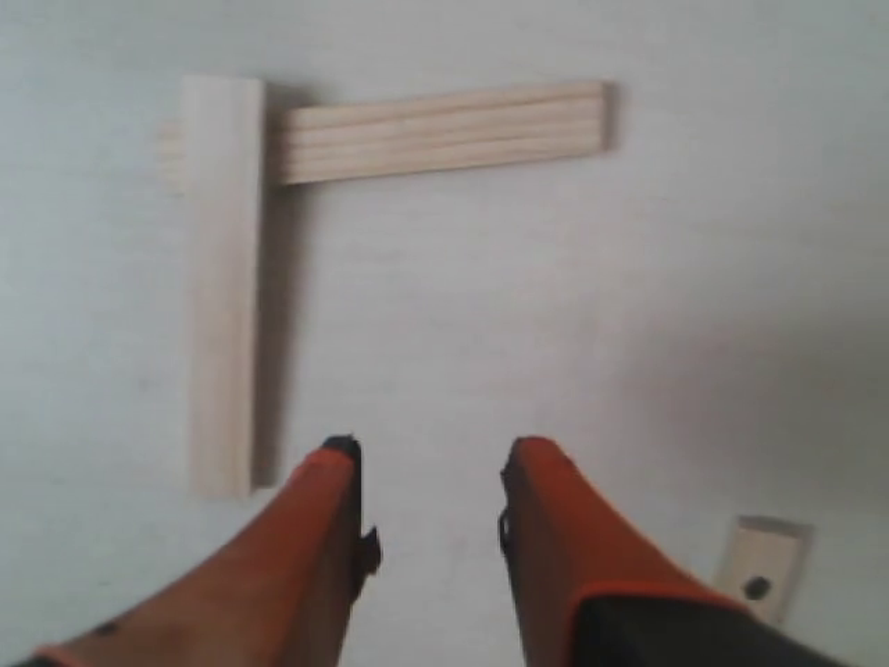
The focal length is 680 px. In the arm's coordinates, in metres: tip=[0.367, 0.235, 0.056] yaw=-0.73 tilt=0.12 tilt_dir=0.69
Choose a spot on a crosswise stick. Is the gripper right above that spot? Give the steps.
Crosswise stick: pixel (438, 128)
Where the gripper would land: (432, 357)
Offset right in the image ≈ 0.000 m
Offset up in the image ≈ 0.062 m
Image right, in the arm's axes = (cos(yaw), sin(yaw)) = (cos(-0.73), sin(-0.73)) = (0.745, -0.667)
Image up, in the arm's axes = (-sin(yaw), cos(yaw)) = (0.667, 0.745)
Move = offset right × image right + offset up × image up = 0.000 × (0.745, -0.667) + 0.062 × (0.667, 0.745) = (0.041, 0.046) m
Goal = tip + move = (0.367, 0.235) + (0.041, 0.046) = (0.408, 0.281) m
Length of the move = √(0.041² + 0.046²) = 0.062 m
Lined up (within 0.02 m)? 0.062 ≥ 0.02, so no
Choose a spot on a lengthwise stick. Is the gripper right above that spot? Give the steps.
Lengthwise stick: pixel (224, 278)
Where the gripper would land: (432, 357)
Offset right in the image ≈ -0.052 m
Offset up in the image ≈ 0.024 m
Image right, in the arm's axes = (cos(yaw), sin(yaw)) = (cos(-0.73), sin(-0.73)) = (0.745, -0.667)
Image up, in the arm's axes = (-sin(yaw), cos(yaw)) = (0.667, 0.745)
Move = offset right × image right + offset up × image up = -0.052 × (0.745, -0.667) + 0.024 × (0.667, 0.745) = (-0.023, 0.053) m
Goal = tip + move = (0.367, 0.235) + (-0.023, 0.053) = (0.344, 0.288) m
Length of the move = √((-0.023)² + 0.053²) = 0.058 m
Lined up (within 0.02 m)? 0.058 ≥ 0.02, so no
